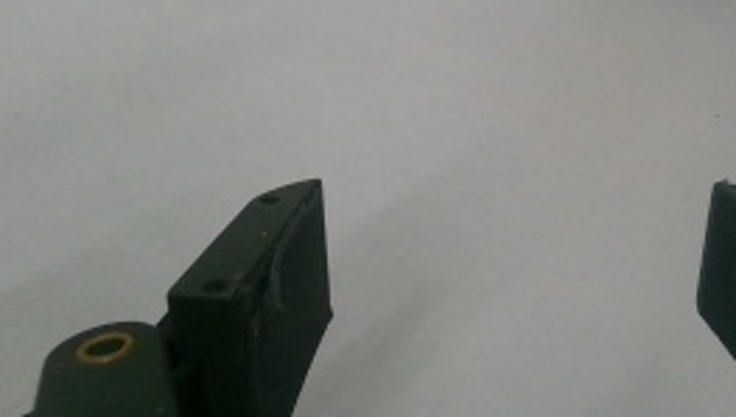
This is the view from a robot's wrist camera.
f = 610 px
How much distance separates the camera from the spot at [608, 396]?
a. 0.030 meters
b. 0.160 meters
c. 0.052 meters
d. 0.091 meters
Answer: b
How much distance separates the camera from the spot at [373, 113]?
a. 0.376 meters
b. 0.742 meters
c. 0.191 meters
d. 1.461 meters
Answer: c
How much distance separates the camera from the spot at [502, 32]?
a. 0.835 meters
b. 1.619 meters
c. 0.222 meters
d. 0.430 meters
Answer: c
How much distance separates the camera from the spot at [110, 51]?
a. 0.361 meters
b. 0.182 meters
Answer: b
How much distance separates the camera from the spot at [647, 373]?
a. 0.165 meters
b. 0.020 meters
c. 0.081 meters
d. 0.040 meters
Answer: a
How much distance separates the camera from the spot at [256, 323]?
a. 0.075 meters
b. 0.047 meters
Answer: a
